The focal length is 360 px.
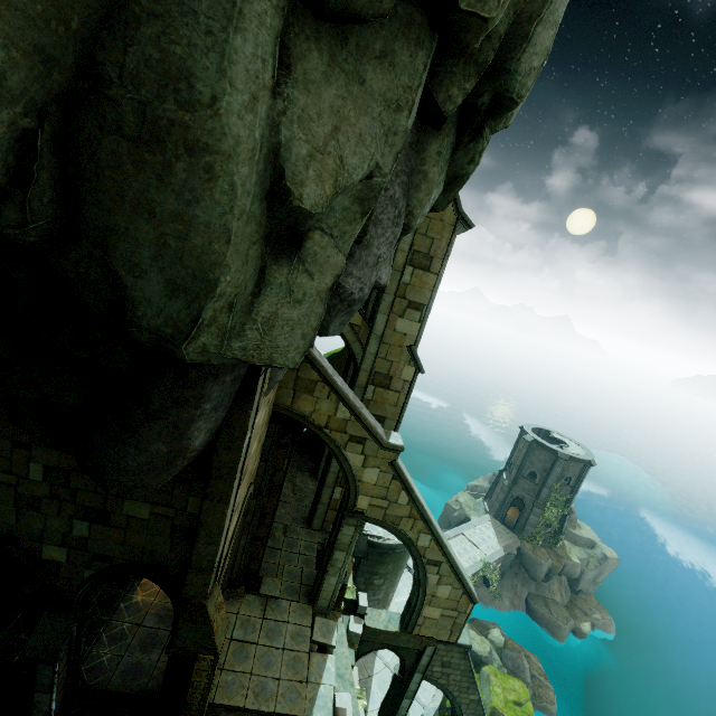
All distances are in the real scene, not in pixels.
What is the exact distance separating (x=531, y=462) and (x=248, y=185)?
39.1 metres

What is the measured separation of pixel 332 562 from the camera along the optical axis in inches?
517

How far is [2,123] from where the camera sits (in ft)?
9.77

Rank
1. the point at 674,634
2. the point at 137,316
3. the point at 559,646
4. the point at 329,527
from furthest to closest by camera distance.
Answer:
the point at 674,634 > the point at 559,646 > the point at 329,527 > the point at 137,316

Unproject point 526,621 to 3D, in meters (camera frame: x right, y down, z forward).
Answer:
(15.80, 24.72, 33.59)

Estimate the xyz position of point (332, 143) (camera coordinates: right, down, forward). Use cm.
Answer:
(-32, -276, 461)

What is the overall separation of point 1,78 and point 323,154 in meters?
2.97

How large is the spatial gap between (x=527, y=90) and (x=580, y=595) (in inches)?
1809

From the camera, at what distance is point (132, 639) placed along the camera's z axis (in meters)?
11.1

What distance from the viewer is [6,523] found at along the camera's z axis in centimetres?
772

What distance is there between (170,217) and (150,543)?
7.41 meters

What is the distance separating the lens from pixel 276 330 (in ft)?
18.2

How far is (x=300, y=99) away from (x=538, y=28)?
17.3ft

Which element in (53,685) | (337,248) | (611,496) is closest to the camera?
(337,248)

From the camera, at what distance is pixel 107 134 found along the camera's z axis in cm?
355

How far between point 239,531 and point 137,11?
1340 centimetres

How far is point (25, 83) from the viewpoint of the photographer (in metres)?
2.90

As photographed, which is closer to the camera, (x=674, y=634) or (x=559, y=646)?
(x=559, y=646)

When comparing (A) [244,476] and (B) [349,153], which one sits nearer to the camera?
(B) [349,153]

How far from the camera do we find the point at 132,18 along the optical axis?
10.4 ft

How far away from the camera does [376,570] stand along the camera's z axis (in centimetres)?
1900

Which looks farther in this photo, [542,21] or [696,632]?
[696,632]

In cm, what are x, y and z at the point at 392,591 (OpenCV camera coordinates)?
(195, 1332, 2044)
